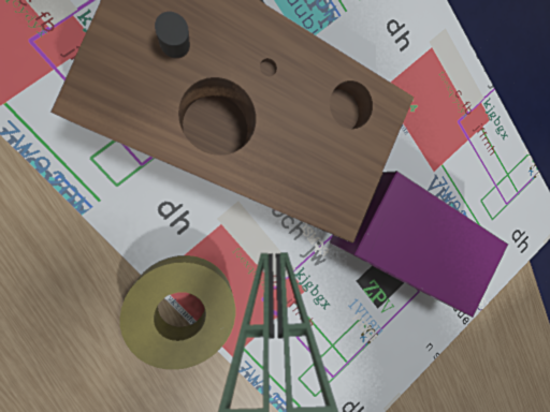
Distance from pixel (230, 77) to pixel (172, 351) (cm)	17
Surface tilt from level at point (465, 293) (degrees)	0
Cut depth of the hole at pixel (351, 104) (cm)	2
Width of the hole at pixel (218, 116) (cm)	4
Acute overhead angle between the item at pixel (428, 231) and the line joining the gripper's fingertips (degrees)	30
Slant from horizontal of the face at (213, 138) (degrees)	0
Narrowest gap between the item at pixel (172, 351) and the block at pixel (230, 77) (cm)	5
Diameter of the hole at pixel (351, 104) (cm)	3
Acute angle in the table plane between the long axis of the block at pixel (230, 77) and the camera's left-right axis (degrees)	24
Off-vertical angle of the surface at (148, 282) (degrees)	89
